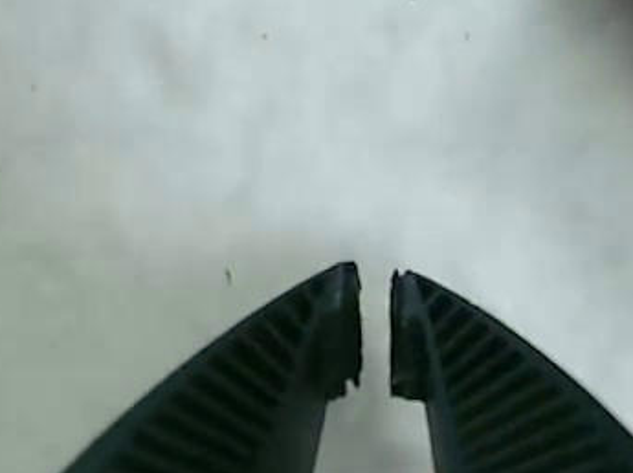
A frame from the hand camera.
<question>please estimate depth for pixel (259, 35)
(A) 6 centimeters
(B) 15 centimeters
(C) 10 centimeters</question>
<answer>(B) 15 centimeters</answer>
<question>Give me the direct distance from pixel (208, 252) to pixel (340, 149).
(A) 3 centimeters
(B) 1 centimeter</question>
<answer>(A) 3 centimeters</answer>
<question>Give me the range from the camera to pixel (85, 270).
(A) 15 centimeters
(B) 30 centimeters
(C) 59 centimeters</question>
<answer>(A) 15 centimeters</answer>
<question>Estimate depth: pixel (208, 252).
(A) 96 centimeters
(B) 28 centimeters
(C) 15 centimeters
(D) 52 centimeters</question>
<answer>(C) 15 centimeters</answer>
